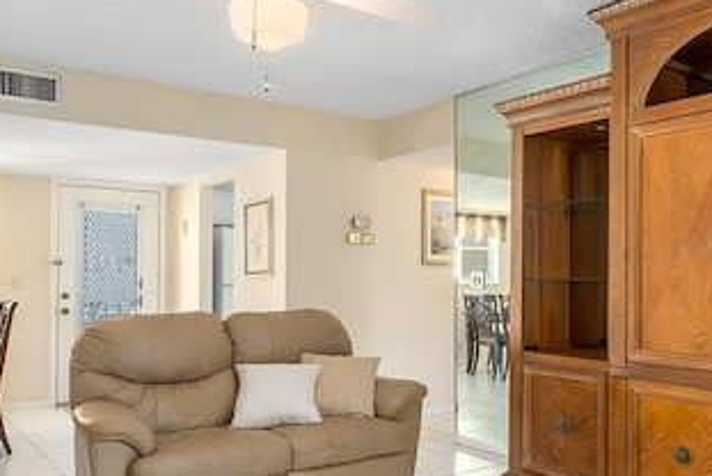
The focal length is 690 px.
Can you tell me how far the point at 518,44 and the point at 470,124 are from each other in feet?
3.49

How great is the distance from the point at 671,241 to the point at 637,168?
0.37 m

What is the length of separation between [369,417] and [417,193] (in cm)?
292

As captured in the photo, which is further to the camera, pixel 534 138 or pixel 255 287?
pixel 255 287

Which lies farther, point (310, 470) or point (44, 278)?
point (44, 278)

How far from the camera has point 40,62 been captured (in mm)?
4560

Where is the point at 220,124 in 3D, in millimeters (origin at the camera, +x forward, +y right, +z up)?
(5212, -936, 801)

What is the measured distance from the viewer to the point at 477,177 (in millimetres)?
4811

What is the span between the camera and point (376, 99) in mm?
5157

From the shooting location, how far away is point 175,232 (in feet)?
24.8

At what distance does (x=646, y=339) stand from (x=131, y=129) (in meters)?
3.59

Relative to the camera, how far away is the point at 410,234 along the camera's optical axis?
19.6 feet

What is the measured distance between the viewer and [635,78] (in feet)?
9.67

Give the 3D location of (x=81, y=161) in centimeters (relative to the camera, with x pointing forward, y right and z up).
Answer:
(617, -223, 62)

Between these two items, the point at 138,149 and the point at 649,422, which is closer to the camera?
the point at 649,422

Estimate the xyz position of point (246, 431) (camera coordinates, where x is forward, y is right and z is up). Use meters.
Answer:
(3.25, -0.49, -0.90)

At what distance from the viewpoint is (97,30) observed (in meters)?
3.97

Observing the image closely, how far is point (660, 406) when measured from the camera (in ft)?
9.01

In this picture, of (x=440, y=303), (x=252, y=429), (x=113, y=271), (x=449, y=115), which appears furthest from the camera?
(x=113, y=271)

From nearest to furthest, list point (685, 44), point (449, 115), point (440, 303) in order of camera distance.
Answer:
point (685, 44), point (449, 115), point (440, 303)

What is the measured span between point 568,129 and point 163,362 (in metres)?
2.39

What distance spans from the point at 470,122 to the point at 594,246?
1527 millimetres

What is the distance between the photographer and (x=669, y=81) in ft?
9.68
